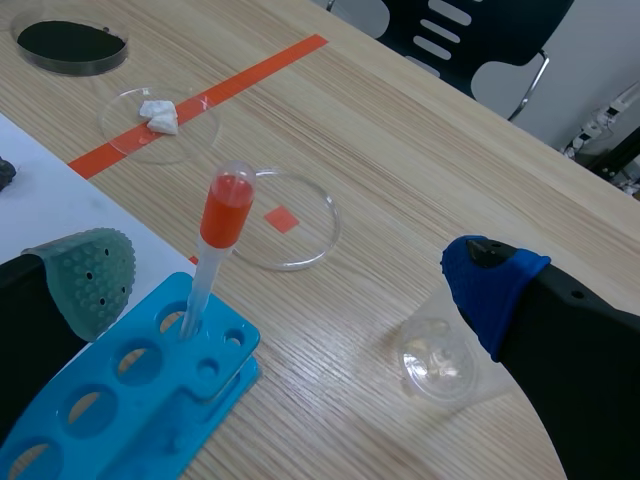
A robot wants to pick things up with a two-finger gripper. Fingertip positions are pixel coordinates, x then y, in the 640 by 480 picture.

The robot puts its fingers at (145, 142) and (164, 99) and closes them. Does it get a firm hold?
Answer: Yes

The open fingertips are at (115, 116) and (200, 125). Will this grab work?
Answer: Yes

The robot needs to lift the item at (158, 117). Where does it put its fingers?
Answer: [[126, 120], [190, 120]]

